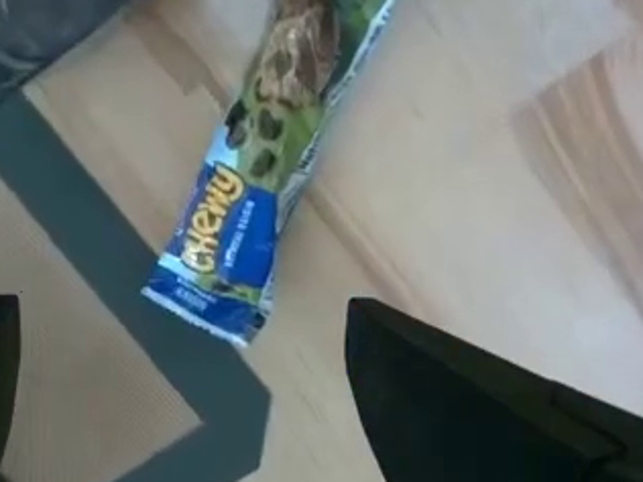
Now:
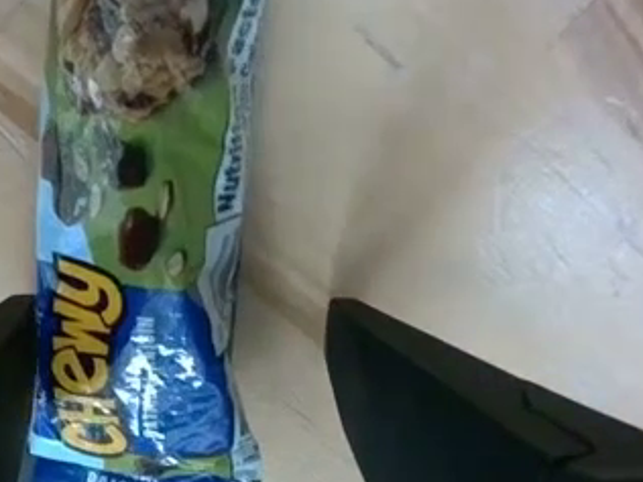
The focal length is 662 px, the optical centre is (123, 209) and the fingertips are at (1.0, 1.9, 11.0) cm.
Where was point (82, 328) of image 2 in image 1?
[216, 200]
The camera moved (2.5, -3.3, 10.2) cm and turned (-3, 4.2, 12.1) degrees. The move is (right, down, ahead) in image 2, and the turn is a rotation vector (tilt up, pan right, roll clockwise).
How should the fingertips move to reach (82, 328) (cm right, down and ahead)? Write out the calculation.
Match in image 1: (216, 200)
Lens distortion: small
With the camera's turn undone = (216, 200) rotated by (3, -4.2, -12.1) degrees = (160, 152)
Shift in y = 152 - 328 = -176 px
Pixels from centre = 152 - 209 = -57 px
Depth = (focal length · move down - pixels from centre · move ahead) / shift = (662 · (-3.3) - (-57) · 10.2) / (-176) = (-2184.6 - (-581.4)) / (-176) = -1603.2 / (-176) = 9.1 cm
Right of the camera = (x - centre x) · depth / focal length = (82 - 123) · 9.1 / 662 = -0.6 cm
Down from the camera = (y - centre y) · depth / focal length = (328 - 209) · 9.1 / 662 = 1.6 cm
Offset = (right, down, depth) - fingertips = (-0.6, 1.6, 9.1) - (1.0, 1.9, 11.0) = (-1.6, -0.3, -1.9) cm
Would the fingertips close on that exact spot? yes
